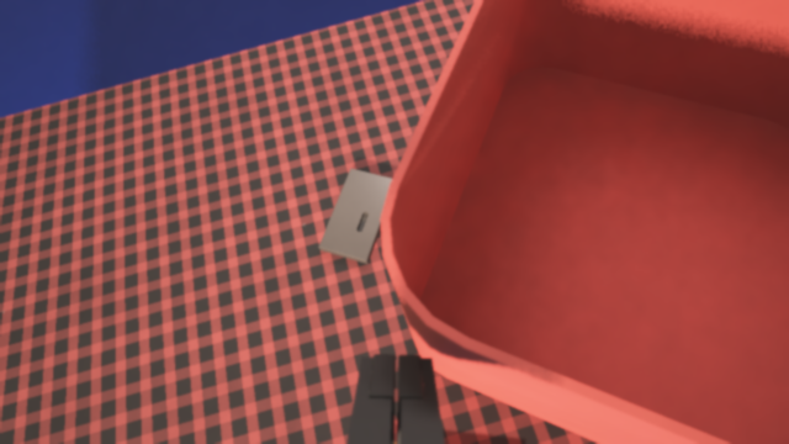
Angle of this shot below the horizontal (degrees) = 67
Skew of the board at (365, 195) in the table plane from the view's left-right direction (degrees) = 72
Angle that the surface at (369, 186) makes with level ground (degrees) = 0
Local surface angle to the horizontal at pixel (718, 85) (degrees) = 90
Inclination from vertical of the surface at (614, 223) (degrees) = 90
